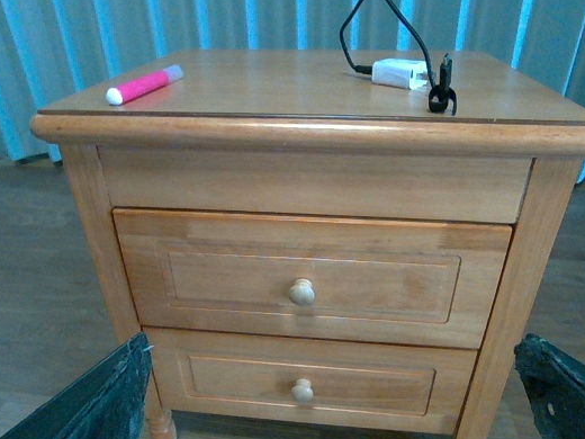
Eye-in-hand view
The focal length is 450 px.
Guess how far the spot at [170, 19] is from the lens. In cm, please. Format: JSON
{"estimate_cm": 136.7}
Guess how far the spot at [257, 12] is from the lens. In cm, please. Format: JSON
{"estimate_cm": 132.3}
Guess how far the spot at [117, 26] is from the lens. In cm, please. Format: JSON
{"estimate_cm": 139.8}
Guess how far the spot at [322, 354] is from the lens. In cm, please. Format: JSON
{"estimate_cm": 48.7}
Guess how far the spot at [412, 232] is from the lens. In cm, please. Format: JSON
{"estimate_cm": 39.9}
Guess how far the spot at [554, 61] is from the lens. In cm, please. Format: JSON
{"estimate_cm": 128.1}
